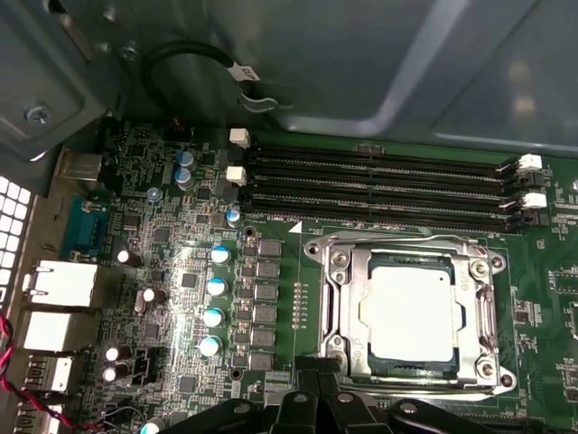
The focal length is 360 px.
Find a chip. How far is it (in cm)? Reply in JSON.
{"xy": [267, 270], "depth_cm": 16.7}
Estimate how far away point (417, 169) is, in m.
0.189
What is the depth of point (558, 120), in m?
0.169
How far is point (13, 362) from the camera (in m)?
0.135
